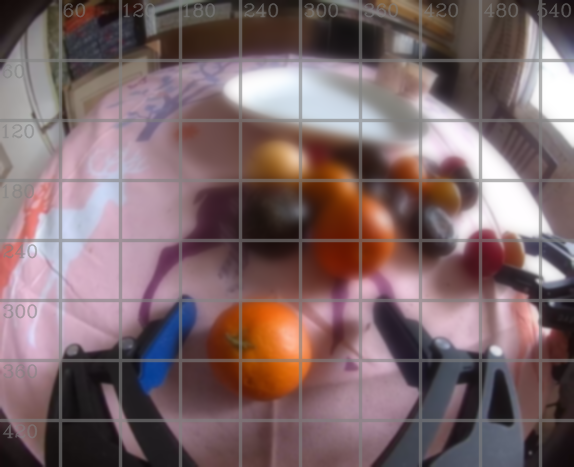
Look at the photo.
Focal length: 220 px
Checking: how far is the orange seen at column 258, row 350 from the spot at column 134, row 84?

about 656 millimetres

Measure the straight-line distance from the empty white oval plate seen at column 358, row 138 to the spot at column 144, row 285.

about 182 millimetres

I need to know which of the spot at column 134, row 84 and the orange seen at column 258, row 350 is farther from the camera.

the spot at column 134, row 84

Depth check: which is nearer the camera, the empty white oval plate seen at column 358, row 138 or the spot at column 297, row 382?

the spot at column 297, row 382

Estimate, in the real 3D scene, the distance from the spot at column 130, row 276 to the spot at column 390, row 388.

about 171 millimetres

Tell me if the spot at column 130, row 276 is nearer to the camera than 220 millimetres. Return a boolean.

true

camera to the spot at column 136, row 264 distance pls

about 124 millimetres

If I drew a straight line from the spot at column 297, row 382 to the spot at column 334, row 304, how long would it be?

about 54 millimetres

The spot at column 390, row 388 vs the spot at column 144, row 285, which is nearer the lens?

the spot at column 390, row 388

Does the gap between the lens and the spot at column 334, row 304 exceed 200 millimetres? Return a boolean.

false

